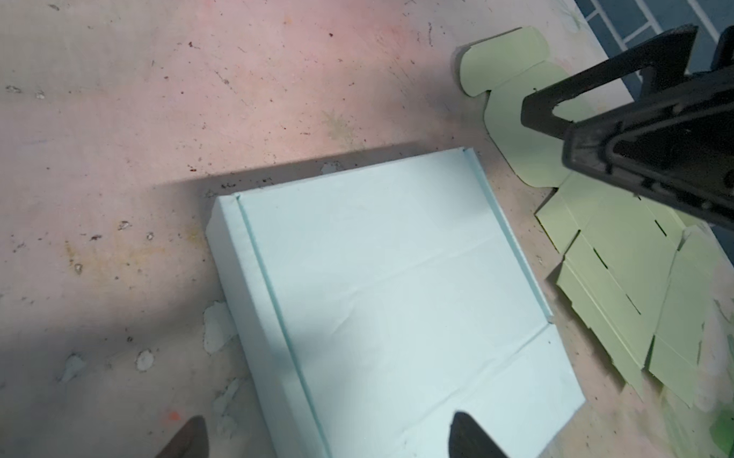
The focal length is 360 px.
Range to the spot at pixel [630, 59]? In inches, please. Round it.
8 inches.
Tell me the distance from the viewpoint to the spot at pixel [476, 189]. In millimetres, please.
214 millimetres.
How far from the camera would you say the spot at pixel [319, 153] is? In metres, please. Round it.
0.21 metres.
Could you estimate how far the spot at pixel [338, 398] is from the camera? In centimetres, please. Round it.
13 centimetres.
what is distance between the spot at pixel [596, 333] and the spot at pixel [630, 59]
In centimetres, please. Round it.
19 centimetres.
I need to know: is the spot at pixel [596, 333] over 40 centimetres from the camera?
No.
